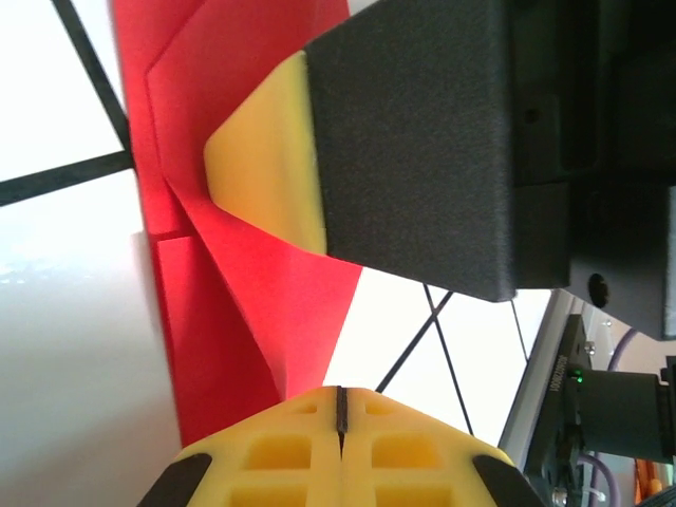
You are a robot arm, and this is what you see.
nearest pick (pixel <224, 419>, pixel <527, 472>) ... pixel <224, 419>
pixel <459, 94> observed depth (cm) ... 6.7
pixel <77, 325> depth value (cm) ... 7.9
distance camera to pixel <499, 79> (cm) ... 6.6
